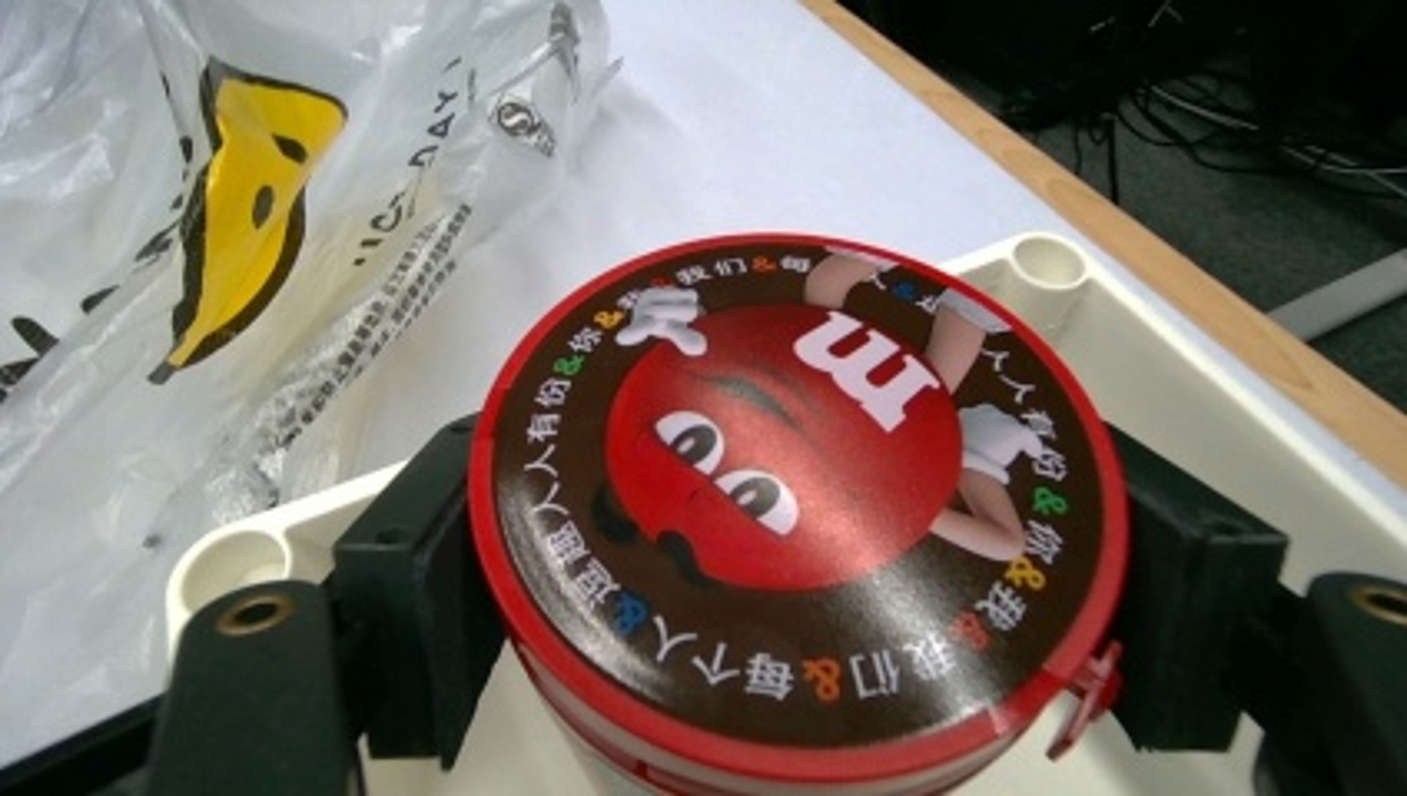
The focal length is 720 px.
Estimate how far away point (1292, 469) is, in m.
0.133
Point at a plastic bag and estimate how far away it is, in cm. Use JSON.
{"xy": [370, 127], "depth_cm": 27.0}
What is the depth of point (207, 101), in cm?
18.3
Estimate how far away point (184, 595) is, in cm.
11.5
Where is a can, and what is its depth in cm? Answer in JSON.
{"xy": [798, 522], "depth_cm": 6.9}
